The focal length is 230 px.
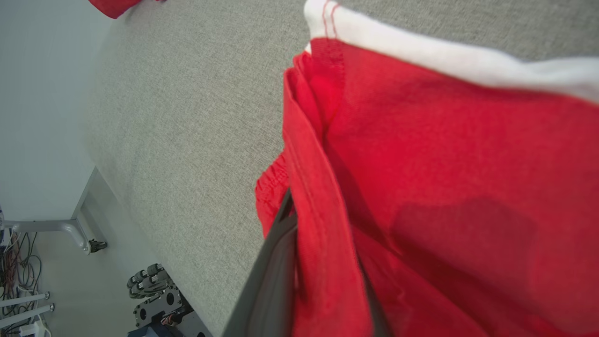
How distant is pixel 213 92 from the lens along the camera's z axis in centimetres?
20.7

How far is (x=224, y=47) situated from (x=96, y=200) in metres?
0.95

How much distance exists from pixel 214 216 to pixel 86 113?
35.9 cm

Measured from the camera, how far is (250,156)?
17.5 centimetres

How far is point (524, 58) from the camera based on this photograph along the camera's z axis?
0.11m

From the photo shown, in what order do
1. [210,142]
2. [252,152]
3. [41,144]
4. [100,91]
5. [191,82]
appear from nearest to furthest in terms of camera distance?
[252,152], [210,142], [191,82], [100,91], [41,144]

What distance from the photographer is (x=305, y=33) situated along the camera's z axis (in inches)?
6.65

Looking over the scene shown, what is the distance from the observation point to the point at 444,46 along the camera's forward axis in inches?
4.61

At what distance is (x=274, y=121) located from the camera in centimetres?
16.9

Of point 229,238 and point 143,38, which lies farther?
point 143,38

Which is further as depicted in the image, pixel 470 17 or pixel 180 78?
pixel 180 78

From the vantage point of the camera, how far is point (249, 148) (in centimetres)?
17.7

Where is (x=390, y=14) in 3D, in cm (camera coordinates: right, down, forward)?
(5.8, -9.5, 14.2)

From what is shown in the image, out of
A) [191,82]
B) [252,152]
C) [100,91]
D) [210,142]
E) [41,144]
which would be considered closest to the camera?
[252,152]

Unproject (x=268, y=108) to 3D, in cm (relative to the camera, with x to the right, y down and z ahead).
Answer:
(-2.3, -4.4, 17.4)

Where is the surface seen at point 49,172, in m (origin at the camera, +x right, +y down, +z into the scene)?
(-0.791, 0.017, 0.693)

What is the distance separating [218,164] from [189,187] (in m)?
0.04

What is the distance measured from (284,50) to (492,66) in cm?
13.1

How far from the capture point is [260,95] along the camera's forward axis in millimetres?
179

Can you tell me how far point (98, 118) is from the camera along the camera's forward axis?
33.7 cm

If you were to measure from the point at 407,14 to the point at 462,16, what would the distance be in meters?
0.03

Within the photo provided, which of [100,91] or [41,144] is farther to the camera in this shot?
[41,144]

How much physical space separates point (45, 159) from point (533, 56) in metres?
1.06
